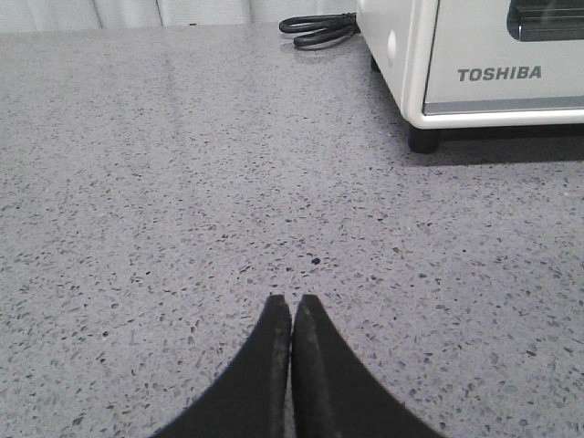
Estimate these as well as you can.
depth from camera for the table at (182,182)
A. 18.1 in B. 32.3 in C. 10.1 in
C
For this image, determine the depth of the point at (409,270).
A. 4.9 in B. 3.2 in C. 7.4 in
C
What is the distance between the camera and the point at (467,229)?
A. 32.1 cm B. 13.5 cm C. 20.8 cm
C
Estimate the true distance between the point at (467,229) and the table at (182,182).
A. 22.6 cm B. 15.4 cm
B
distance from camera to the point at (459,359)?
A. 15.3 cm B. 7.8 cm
A
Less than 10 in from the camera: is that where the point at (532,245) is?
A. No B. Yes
B
